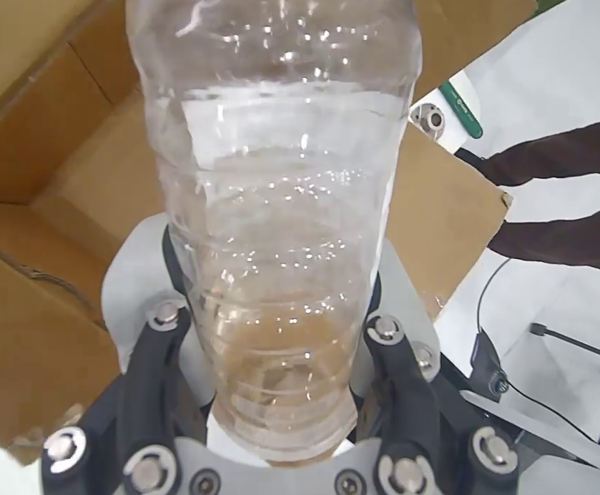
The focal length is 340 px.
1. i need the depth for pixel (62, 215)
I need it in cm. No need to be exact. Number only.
36
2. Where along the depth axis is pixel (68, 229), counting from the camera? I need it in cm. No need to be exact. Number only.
37
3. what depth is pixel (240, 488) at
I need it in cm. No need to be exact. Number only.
6
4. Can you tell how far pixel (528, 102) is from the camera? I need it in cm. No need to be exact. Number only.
136
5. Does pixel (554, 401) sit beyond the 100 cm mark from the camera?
Yes
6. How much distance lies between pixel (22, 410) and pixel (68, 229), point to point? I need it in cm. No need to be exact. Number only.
27
